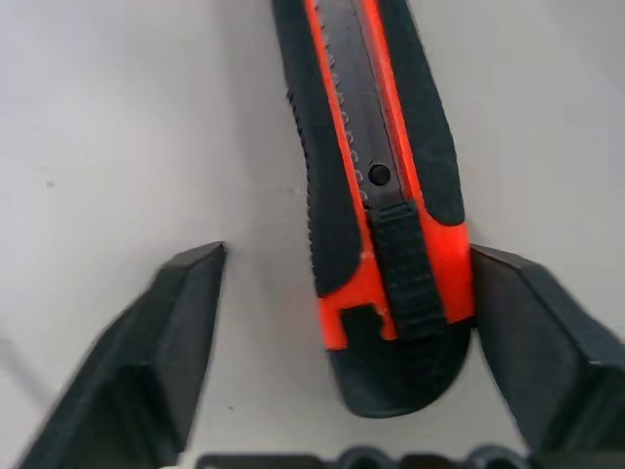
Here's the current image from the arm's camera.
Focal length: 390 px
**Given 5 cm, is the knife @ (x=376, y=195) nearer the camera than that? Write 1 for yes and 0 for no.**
0

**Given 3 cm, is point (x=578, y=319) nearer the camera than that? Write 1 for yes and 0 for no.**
0

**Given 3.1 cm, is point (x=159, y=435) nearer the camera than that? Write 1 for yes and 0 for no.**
0

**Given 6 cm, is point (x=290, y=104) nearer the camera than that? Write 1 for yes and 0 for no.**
0

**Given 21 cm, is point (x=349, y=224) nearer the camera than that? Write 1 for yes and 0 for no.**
1

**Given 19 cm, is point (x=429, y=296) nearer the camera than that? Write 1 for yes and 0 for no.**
1

